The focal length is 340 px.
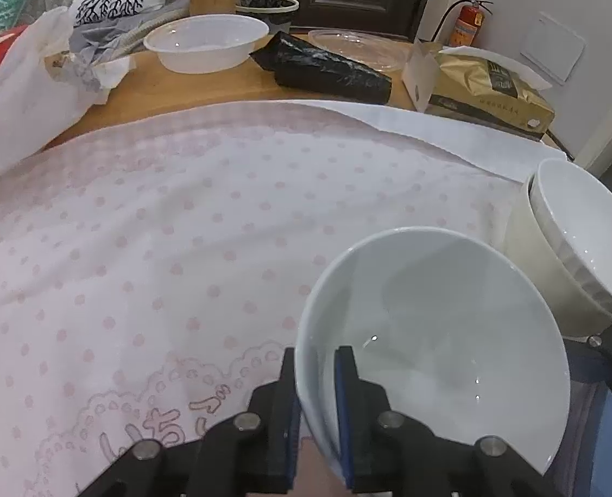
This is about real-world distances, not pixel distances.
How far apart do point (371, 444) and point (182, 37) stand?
1.448ft

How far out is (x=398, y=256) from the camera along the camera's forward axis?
14.1 centimetres

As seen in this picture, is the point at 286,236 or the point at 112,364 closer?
the point at 112,364

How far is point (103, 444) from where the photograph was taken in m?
0.12

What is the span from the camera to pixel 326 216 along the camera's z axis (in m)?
0.21

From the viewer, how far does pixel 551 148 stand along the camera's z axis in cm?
30.3

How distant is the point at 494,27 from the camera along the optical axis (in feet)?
4.38

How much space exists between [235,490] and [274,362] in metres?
0.10

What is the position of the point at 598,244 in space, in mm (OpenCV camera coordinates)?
(224, -8, 183)

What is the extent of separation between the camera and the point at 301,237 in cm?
20.3

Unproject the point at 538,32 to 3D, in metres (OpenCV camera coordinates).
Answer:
(1.133, -1.116, 1.092)

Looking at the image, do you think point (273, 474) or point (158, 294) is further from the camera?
point (158, 294)

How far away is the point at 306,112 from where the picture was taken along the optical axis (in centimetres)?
26.3

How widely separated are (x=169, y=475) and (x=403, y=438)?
0.191 feet

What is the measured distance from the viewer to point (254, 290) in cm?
17.8

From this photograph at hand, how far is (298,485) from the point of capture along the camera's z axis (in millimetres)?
123

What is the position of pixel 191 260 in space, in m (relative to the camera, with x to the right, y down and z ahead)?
(-0.066, 0.006, 0.184)

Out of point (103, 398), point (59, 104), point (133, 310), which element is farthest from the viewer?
point (59, 104)

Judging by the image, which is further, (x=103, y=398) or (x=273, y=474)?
(x=103, y=398)

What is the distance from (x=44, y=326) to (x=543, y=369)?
26.0cm

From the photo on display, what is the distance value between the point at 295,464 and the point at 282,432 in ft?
0.03

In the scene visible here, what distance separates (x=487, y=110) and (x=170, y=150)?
0.983 ft

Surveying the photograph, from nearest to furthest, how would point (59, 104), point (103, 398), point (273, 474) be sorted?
point (273, 474) → point (103, 398) → point (59, 104)
